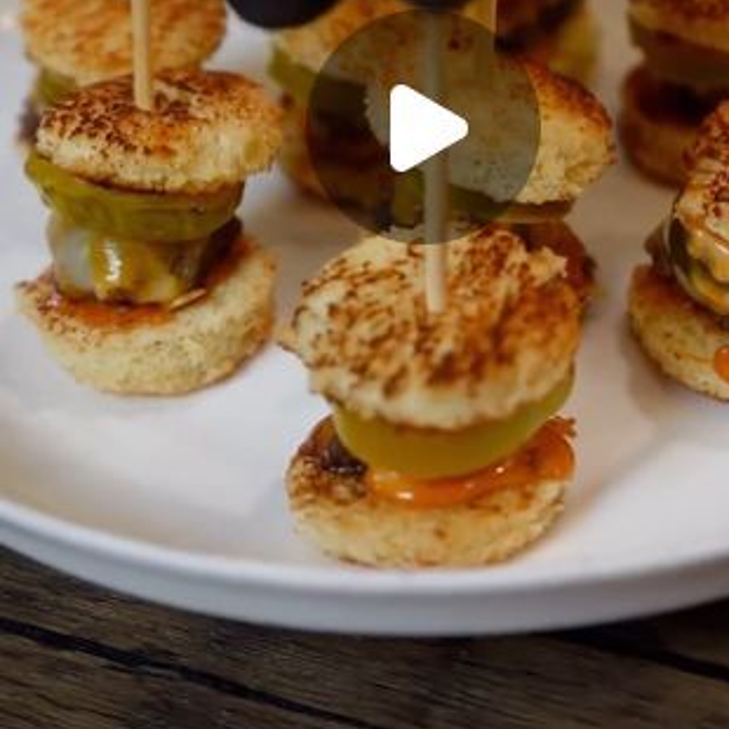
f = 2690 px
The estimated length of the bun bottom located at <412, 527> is 3.6 cm.
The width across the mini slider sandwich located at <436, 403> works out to 4.0 cm.
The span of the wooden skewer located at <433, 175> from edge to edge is 0.3 cm.
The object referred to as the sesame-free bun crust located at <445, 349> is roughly 3.9 cm long.
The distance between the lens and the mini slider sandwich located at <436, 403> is 35.8 cm.
